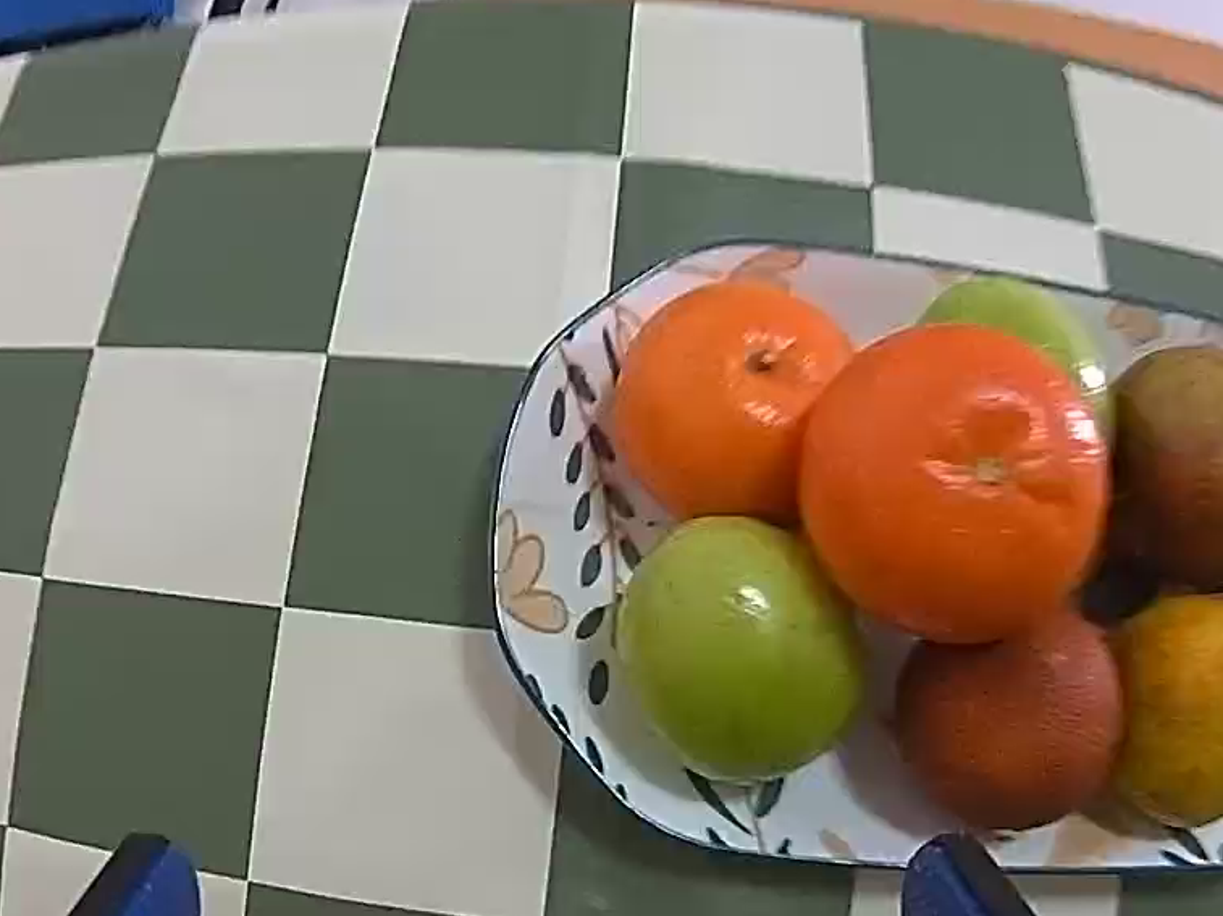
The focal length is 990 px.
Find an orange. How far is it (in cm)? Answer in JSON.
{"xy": [955, 472], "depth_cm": 16.7}
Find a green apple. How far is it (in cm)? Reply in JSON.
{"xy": [740, 647], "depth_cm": 19.3}
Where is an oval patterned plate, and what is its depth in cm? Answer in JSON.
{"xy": [569, 516], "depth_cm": 24.8}
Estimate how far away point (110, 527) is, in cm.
27.3
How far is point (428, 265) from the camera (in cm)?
28.6
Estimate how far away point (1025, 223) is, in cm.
27.9
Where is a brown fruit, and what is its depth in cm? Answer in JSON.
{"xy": [1008, 735], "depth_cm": 18.9}
